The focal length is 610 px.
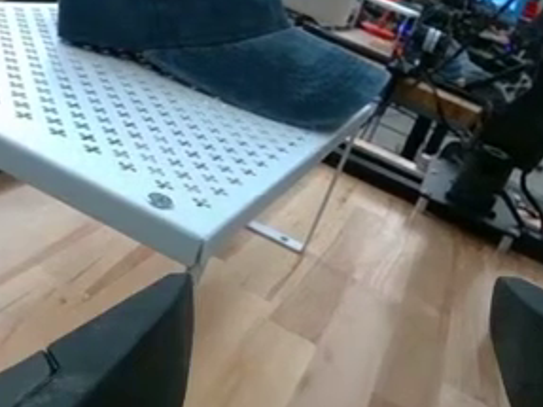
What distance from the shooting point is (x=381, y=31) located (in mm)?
2634

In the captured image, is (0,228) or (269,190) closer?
(269,190)

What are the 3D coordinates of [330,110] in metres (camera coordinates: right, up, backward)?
(0.036, 0.056, -0.373)

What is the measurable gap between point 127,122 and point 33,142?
0.059 meters

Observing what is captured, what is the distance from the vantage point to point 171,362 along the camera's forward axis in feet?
0.299

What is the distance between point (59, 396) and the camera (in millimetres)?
65

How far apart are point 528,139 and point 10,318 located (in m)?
0.579

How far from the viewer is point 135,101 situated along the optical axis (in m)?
0.309

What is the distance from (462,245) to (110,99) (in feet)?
1.699

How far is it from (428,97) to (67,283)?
1.796 m

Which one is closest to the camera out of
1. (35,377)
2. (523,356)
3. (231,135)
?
(35,377)

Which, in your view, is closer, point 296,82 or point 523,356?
point 523,356

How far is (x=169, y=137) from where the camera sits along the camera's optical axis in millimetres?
282

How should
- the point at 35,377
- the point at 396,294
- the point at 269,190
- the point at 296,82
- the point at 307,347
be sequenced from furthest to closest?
1. the point at 396,294
2. the point at 307,347
3. the point at 296,82
4. the point at 269,190
5. the point at 35,377

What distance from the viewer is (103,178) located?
22.1 centimetres

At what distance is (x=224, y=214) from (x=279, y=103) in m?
0.151

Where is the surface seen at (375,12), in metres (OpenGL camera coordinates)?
(0.480, 0.877, -2.805)

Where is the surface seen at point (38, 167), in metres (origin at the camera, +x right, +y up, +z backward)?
(-0.083, 0.013, -0.222)

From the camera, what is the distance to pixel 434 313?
20.88 inches

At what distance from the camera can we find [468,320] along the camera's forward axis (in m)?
0.537

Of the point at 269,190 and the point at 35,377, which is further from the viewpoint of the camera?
the point at 269,190

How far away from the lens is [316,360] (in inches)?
16.32

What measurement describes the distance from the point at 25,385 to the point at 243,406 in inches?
11.87
